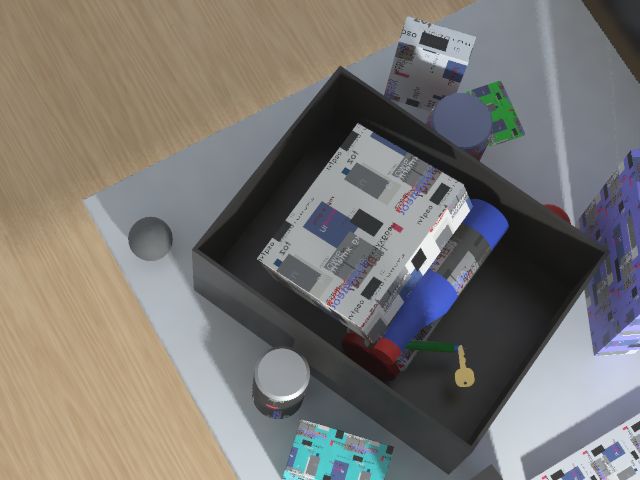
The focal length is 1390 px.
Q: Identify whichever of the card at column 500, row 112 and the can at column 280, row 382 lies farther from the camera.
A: The card.
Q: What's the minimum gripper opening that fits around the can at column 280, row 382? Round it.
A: 6 centimetres.
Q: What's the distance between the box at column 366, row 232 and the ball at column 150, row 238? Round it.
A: 29 centimetres.
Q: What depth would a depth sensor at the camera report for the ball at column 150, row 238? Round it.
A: 175 centimetres.
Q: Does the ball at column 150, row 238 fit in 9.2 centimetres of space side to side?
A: Yes.
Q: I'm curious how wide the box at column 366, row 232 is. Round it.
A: 17 centimetres.
